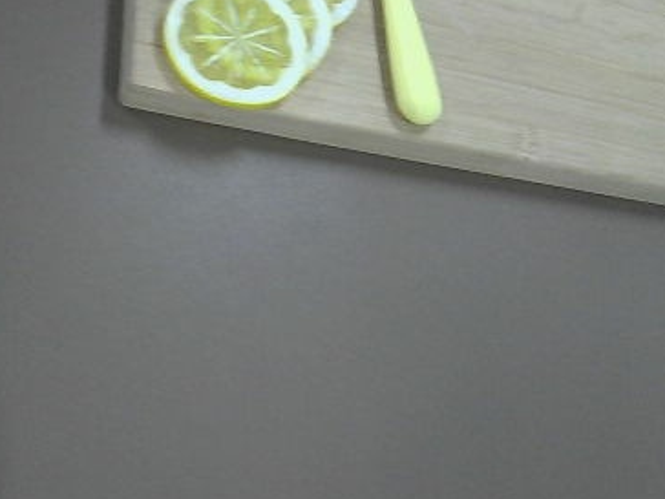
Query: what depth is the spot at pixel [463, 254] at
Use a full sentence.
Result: The estimated depth of the spot at pixel [463, 254] from the camera is 37.8 cm.
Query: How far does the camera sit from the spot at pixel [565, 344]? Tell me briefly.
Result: The depth of the spot at pixel [565, 344] is 38.6 cm.
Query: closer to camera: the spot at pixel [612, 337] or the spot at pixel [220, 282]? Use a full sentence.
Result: Comparing how far the spot at pixel [612, 337] and the spot at pixel [220, 282] are from the camera, the nearer is the spot at pixel [220, 282].
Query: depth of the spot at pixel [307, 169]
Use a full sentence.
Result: From the lens, the spot at pixel [307, 169] is about 35.8 cm away.
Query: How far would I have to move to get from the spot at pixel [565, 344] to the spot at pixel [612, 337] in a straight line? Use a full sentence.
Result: The direct distance between the spot at pixel [565, 344] and the spot at pixel [612, 337] works out to 2.8 cm.
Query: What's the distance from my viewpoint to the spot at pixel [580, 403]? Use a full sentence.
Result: The distance from the camera to the spot at pixel [580, 403] comes out to 37.7 cm.
